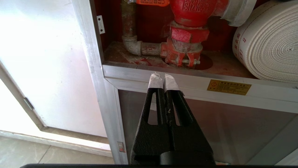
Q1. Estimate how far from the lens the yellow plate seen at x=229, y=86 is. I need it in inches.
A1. ~13.8in

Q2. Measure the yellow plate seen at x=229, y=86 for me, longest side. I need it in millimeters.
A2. ~91mm

